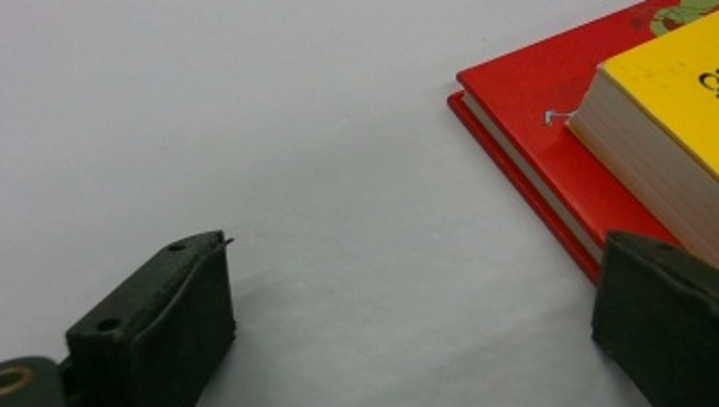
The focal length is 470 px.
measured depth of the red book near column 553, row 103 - 11.7 centimetres.
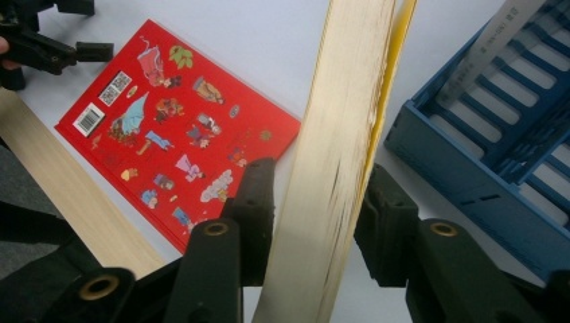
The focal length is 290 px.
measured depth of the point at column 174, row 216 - 29.6 centimetres.
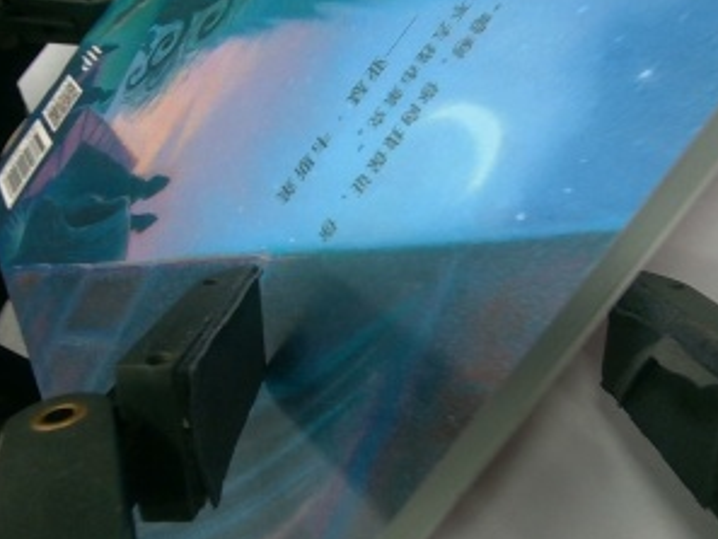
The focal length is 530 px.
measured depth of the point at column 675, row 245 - 10.9 centimetres.
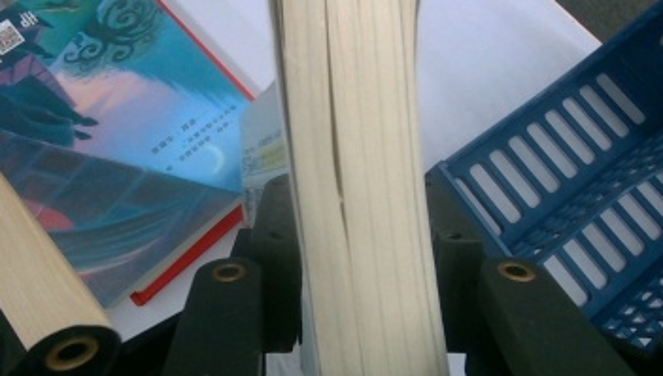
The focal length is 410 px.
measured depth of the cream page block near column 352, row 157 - 7.6 centimetres.
